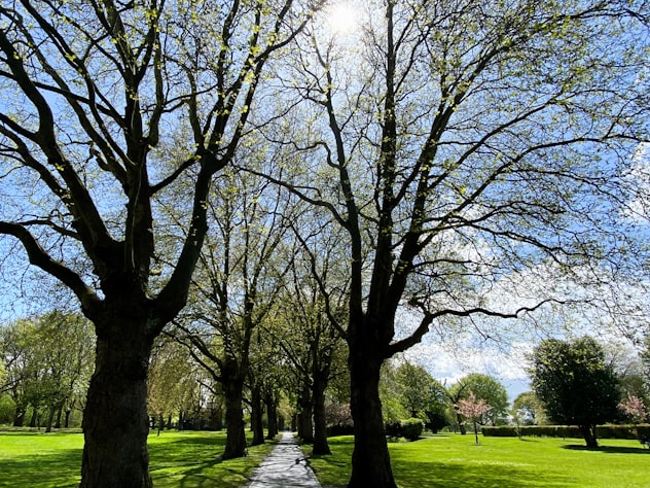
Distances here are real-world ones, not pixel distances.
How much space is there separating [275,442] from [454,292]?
29.3 meters

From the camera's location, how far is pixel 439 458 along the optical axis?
87.3 ft

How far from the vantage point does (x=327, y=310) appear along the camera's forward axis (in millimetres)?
15620

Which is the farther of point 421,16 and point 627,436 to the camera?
point 627,436

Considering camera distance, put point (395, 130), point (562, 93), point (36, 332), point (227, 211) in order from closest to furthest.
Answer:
point (562, 93) < point (395, 130) < point (36, 332) < point (227, 211)

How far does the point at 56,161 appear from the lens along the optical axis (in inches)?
311

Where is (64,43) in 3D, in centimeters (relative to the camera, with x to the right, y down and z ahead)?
(-399, -305, 691)

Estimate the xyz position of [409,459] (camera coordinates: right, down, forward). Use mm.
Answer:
(4330, 11245, 25404)

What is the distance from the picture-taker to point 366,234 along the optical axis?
15.7 meters

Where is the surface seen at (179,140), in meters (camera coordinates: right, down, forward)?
(-5.19, -3.66, 16.40)

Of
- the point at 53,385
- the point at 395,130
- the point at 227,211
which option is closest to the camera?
the point at 395,130

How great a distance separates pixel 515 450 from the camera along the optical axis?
37.6m

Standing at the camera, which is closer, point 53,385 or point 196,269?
point 196,269

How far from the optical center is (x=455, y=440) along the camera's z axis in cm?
5050

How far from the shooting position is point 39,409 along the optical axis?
6544 centimetres

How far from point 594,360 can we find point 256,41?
11.3 meters

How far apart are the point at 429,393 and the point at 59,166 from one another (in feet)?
139

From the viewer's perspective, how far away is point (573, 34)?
968 centimetres

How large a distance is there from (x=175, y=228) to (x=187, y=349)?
724 centimetres

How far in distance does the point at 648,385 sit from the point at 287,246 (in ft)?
141

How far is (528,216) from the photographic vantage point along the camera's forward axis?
12002mm

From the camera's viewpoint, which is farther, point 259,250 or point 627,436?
point 627,436

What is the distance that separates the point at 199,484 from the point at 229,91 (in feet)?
33.1
